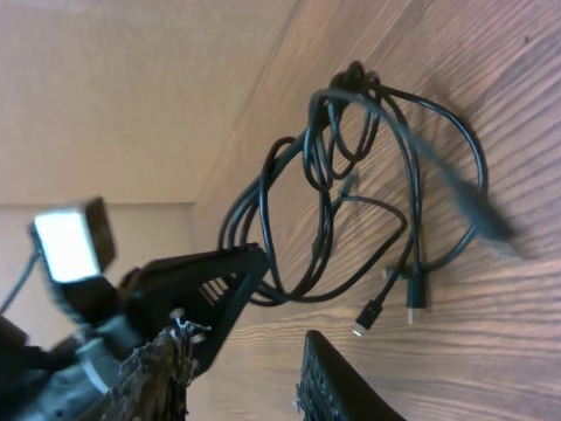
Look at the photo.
[INFO] camera depth of the point at (413,257): 32.8 cm
[INFO] viewer distance to the point at (510,25): 24.4 cm
[INFO] the point at (552,308) distance to camera: 23.3 cm
[INFO] more remote of the point at (441,206) and the point at (512,103): the point at (441,206)
